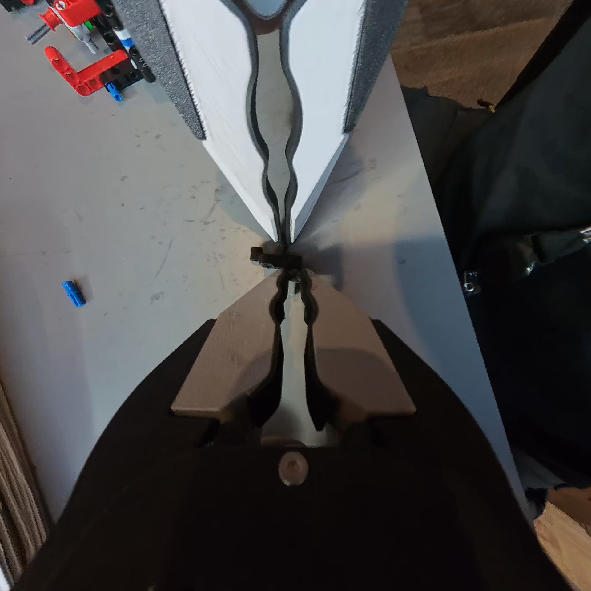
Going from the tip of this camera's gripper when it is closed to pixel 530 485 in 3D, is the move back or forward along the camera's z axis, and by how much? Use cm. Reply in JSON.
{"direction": "forward", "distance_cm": 10.1}

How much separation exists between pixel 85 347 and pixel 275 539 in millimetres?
164

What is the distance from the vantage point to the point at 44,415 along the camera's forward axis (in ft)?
0.477

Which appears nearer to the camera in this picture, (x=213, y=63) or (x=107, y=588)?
(x=107, y=588)

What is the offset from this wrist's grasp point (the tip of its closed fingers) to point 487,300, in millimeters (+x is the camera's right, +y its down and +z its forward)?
(129, 18, 13)

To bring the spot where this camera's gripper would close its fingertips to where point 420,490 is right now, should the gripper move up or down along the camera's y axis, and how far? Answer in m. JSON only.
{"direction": "down", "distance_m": 0.052}

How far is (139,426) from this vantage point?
60mm

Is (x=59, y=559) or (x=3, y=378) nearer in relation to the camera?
(x=59, y=559)

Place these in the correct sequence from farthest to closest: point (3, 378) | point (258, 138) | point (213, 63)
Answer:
point (3, 378), point (258, 138), point (213, 63)

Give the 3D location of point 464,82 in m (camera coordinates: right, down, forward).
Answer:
(0.617, -0.777, 0.902)

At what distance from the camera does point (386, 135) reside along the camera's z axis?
0.533 feet

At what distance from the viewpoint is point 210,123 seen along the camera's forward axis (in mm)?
98

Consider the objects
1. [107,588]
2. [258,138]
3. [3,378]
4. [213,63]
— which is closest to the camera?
[107,588]

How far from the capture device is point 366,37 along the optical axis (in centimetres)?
8.2

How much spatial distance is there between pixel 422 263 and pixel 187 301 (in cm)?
14.8

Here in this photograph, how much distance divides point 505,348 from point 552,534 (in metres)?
0.802

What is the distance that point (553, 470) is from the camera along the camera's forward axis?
0.697 feet

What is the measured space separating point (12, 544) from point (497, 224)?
0.317 m

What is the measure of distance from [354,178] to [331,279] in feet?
0.222

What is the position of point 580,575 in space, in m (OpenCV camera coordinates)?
(0.615, 0.604, 0.535)

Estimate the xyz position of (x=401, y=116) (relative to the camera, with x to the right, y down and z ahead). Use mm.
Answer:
(70, -118, 163)

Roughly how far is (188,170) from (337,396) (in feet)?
0.532

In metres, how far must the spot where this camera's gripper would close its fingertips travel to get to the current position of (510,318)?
0.138

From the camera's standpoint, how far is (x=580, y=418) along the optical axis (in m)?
0.140

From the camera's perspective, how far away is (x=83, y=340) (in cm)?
14.9

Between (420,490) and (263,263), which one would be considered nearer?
(420,490)

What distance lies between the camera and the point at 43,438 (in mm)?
144
